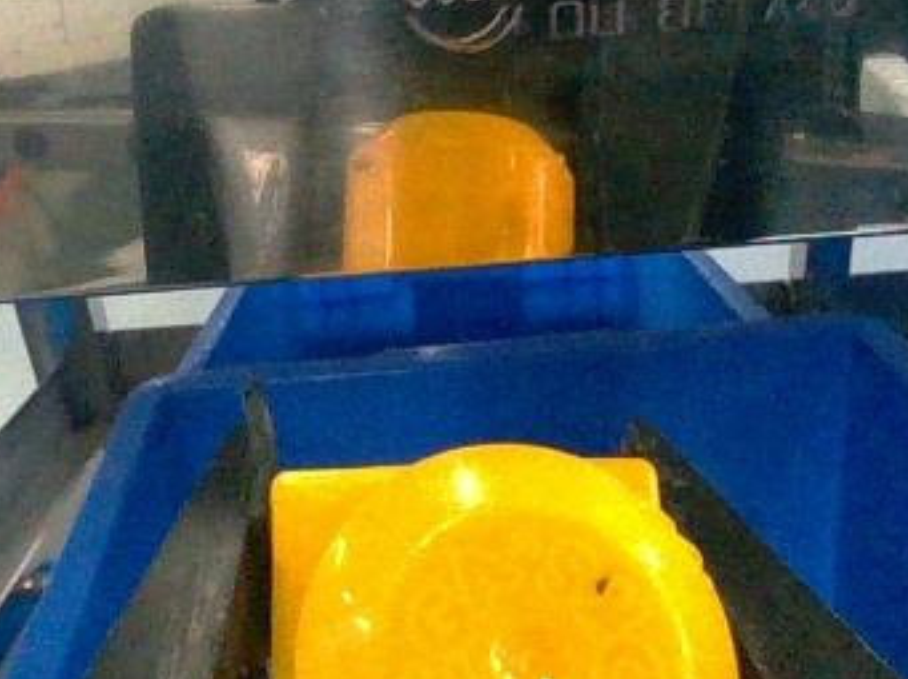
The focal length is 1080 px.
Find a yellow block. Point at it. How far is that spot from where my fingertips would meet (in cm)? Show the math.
Where the fingertips would meet: at (437, 470), depth ≈ 10.0 cm
Yellow block: at (507, 667), depth ≈ 6.6 cm
Forward = object depth - fingertip depth = 6.6 - 10.0 = -3.4 cm
Right of the fingertips ≈ 0.1 cm
Down from the fingertips ≈ 0.5 cm
Total distance = √(forward² + right² + down²) = √((-3.4)² + 0.1² + 0.5²) = 3.4 cm
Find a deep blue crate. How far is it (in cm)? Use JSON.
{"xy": [323, 320], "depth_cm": 81.5}
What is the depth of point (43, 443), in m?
0.878
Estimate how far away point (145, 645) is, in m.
0.068
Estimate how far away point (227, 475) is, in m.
0.083
